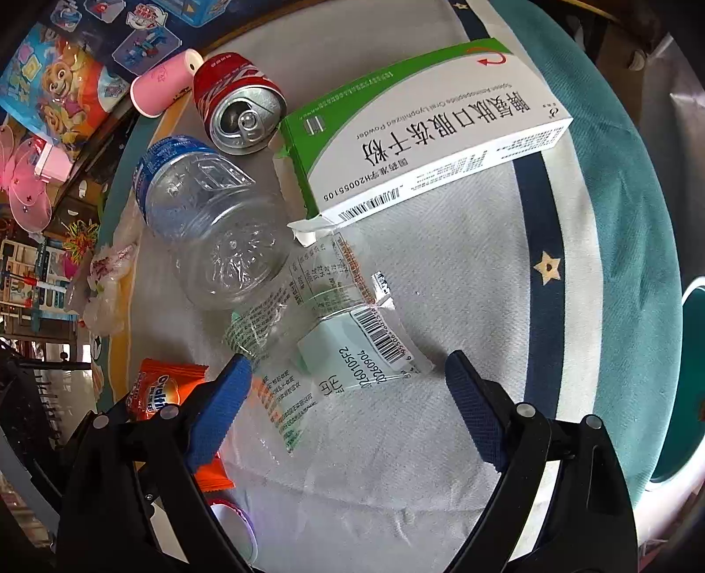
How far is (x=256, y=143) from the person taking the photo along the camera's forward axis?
161 millimetres

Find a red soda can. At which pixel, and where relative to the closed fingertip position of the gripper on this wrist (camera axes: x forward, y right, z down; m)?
(238, 110), offset (0.004, -0.070, -0.144)

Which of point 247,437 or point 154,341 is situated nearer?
point 247,437

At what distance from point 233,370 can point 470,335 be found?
0.345ft

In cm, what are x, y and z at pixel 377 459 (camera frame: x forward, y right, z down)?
(11.8, 1.5, 9.1)

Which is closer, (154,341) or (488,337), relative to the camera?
(488,337)

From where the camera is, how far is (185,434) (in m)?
0.061

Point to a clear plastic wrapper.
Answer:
(334,326)

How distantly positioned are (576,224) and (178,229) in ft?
0.649

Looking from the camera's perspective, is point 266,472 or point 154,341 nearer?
point 266,472

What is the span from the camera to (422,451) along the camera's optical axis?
11.3cm

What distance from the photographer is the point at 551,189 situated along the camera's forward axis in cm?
10.9

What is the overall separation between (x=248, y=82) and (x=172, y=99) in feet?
0.728

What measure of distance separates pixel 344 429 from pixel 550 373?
10.8cm

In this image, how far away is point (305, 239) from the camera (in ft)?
0.475

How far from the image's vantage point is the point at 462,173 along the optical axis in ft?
0.388

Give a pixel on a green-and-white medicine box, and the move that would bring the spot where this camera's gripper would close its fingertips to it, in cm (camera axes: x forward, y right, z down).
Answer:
(422, 132), offset (-2.8, 3.1, -10.2)

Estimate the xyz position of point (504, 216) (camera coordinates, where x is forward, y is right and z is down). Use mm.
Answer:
(116, 78, -34)

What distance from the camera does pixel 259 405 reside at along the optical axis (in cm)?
14.3

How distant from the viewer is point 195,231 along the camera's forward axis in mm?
100
